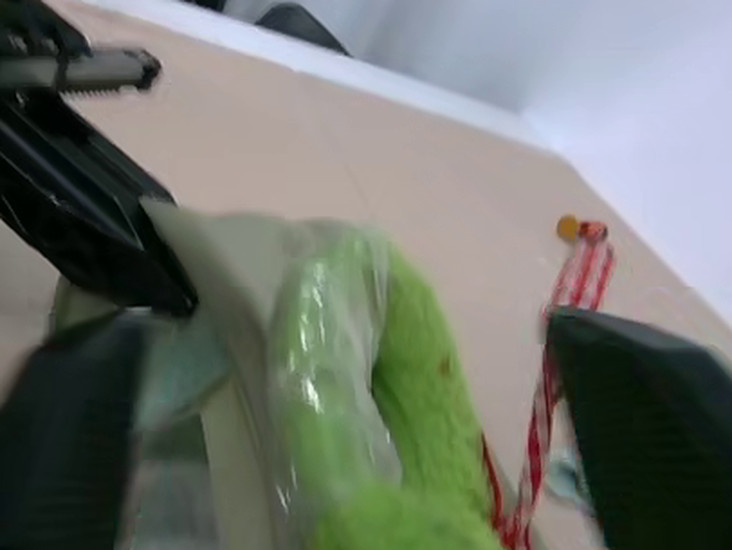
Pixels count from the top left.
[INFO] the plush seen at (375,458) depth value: 9 centimetres
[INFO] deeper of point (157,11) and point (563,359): Point (157,11)
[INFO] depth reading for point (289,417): 10 centimetres
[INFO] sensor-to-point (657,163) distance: 76 centimetres
